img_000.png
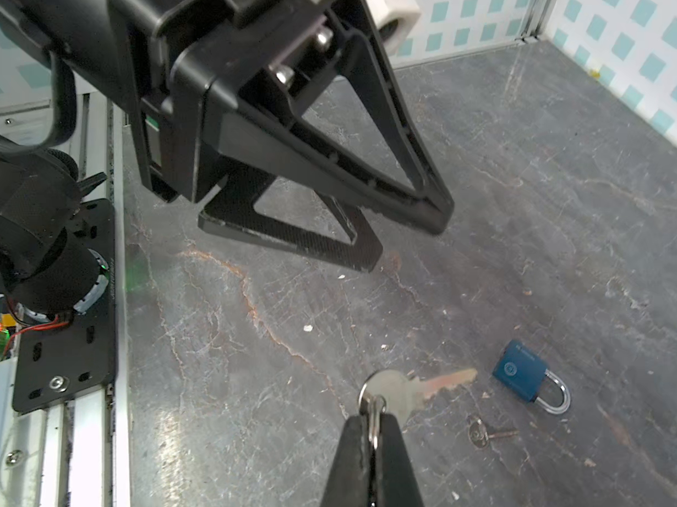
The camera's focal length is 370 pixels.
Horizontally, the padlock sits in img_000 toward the right.
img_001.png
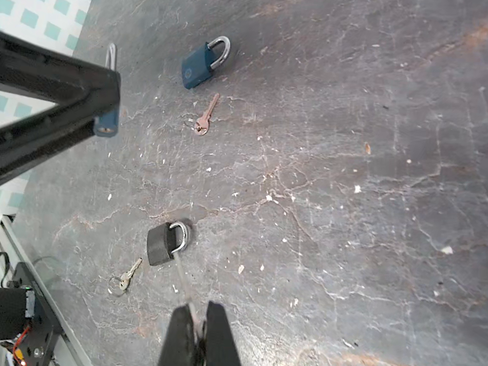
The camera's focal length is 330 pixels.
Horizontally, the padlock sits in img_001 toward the left.
